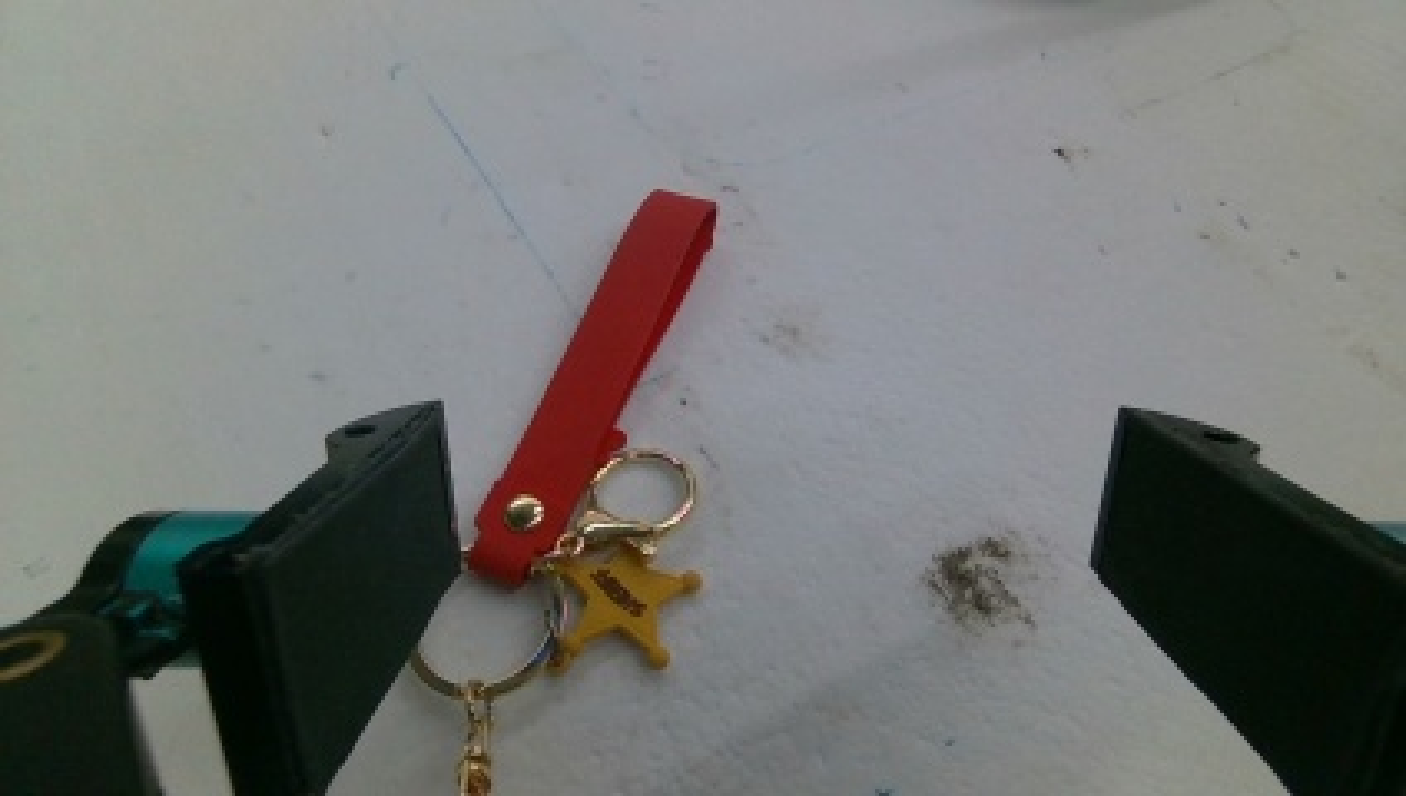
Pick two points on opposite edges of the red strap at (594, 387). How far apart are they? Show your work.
Physical size: about 1.8 cm
Edge pixels: (557, 368), (625, 404)
Size in pixels = sqrt((625 - 557)^2 + (404 - 368)^2) = 77 px
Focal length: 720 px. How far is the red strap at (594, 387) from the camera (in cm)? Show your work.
Distance = focal length * physical size / size in pixels = 720 * 1.8 / 77 = 16.8 cm
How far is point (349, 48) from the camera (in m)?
0.240
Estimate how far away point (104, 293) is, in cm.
17.8
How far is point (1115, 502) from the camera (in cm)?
9.5
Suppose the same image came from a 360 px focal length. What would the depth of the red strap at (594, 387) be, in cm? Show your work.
Distance = focal length * physical size / size in pixels = 360 * 1.8 / 77 = 8.4 cm
